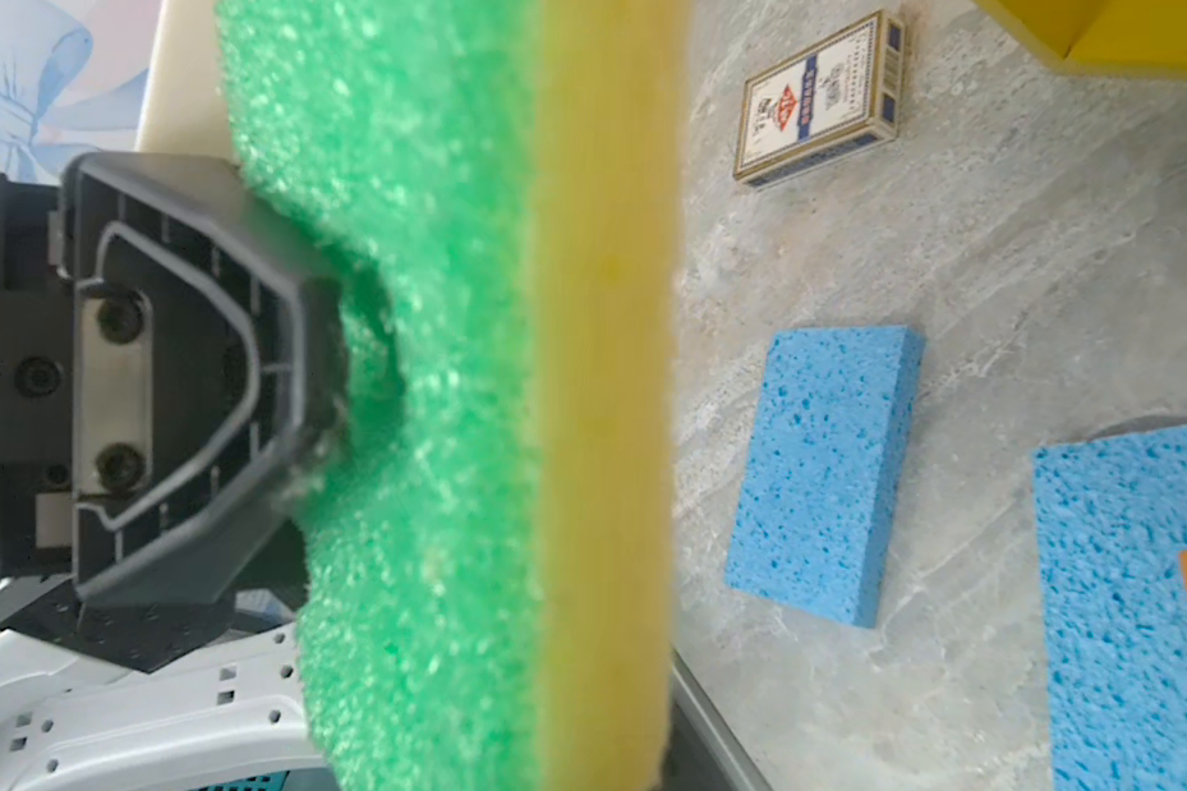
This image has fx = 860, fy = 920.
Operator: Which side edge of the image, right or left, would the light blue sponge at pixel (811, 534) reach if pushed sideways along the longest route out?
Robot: left
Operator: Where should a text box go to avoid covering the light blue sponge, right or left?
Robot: left
